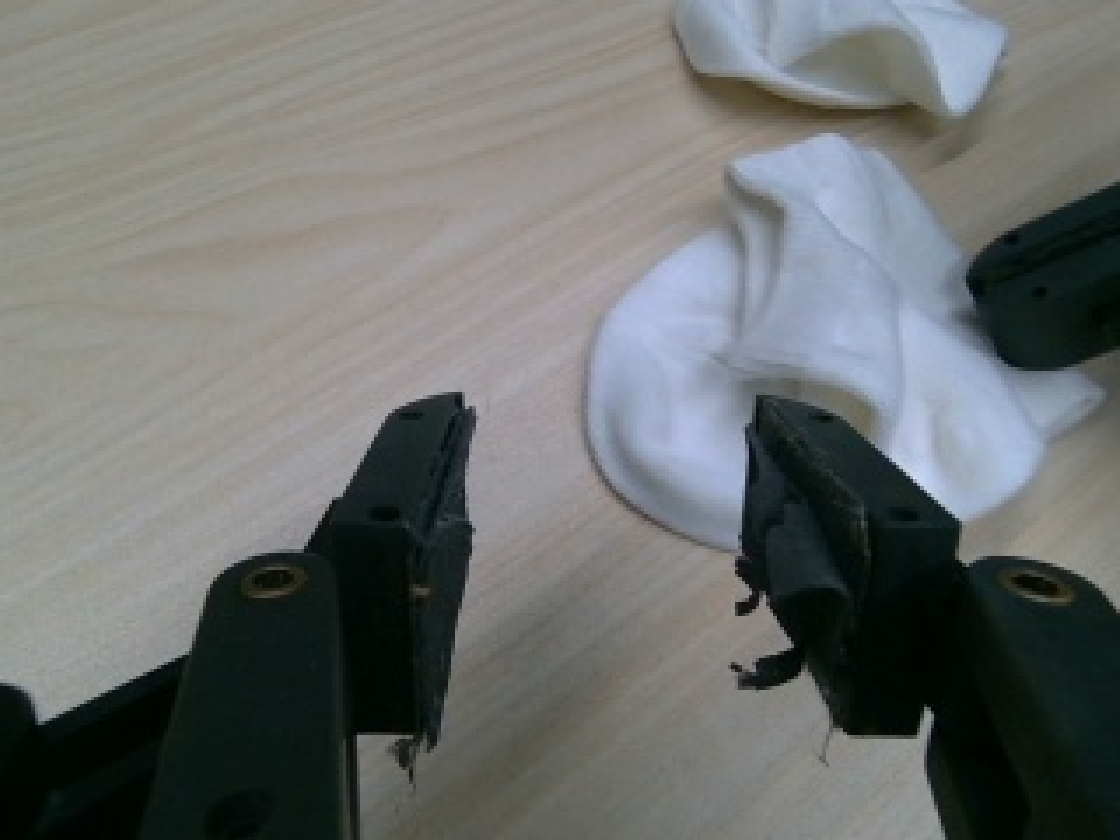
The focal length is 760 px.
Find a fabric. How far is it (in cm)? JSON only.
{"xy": [841, 54], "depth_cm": 20.7}
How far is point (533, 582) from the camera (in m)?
0.13
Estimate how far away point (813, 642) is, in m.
0.07
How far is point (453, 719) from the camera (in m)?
0.12
